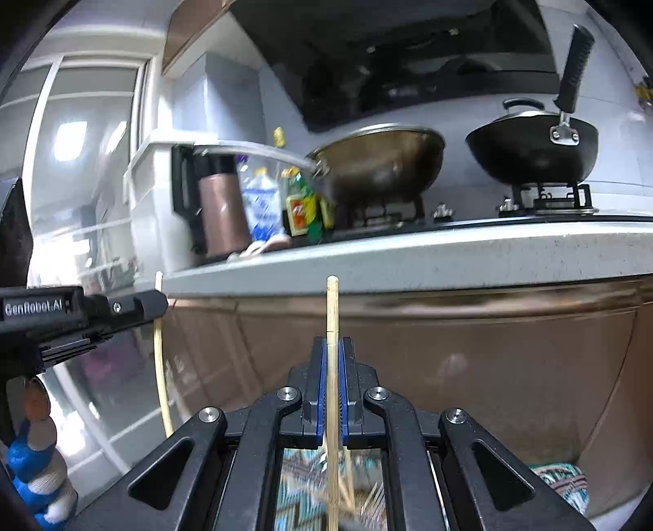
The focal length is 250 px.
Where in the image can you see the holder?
[359, 503]

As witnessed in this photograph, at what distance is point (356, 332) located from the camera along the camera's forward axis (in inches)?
11.02

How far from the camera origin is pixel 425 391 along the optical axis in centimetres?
26.0

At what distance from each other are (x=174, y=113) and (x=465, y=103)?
107.8 cm

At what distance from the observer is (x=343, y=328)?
0.939 feet

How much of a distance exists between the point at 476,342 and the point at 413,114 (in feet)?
2.40

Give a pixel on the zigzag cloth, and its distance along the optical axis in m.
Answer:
(296, 490), 0.283 m

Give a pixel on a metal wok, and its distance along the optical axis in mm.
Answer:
(384, 163), 407 mm

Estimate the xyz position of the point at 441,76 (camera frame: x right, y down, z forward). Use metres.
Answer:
(0.318, -0.586, 0.499)

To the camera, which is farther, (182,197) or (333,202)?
(333,202)

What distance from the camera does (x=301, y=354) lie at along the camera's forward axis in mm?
334

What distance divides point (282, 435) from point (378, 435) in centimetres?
2.9

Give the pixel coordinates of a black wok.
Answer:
[535,151]

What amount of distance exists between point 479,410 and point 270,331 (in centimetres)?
30.1

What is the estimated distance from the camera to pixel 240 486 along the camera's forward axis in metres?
0.04

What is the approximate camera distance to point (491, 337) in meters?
0.21

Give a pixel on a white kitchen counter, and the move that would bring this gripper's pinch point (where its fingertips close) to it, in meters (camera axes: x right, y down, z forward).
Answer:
[449, 253], offset (0.101, -0.058, 0.073)

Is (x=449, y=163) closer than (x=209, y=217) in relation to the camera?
No

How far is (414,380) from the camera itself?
0.26 metres

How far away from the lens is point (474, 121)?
56.0 cm

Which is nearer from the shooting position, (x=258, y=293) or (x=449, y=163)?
(x=258, y=293)

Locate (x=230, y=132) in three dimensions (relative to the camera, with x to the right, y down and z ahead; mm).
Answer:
(-365, -527, 745)
